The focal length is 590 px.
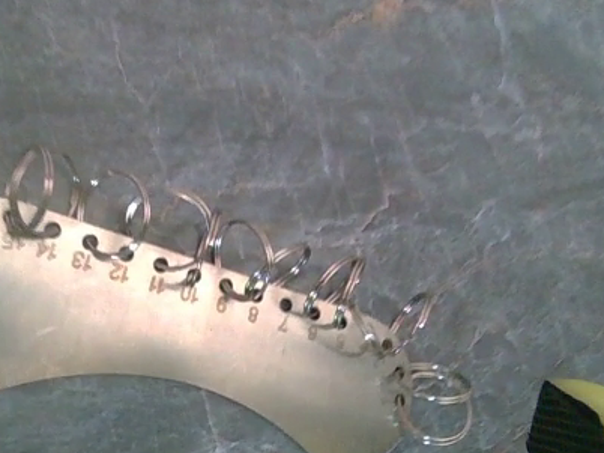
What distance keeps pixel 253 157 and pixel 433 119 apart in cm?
7.9

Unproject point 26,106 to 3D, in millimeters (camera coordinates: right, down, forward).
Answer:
(-73, -32, 149)

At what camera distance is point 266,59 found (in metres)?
0.191

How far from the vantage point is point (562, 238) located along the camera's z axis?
251mm

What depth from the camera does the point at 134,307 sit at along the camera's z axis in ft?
0.508

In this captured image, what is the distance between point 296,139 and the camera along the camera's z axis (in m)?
0.192

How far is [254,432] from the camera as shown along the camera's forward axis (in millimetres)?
168

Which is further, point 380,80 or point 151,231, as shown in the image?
point 380,80

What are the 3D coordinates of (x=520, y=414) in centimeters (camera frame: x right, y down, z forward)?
(7.7, 6.6, 22.1)

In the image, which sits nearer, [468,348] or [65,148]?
[65,148]

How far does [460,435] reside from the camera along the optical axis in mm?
205

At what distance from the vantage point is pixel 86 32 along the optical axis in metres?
0.161

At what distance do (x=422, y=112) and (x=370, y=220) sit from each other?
0.167ft

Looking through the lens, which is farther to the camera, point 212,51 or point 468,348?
point 468,348

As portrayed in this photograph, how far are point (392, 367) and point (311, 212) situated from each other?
2.20 inches

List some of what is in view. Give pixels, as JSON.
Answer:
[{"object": "keyring", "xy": [68, 328]}, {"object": "split ring", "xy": [433, 390]}]

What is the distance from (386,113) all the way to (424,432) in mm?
108

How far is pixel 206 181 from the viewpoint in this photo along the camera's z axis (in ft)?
0.566
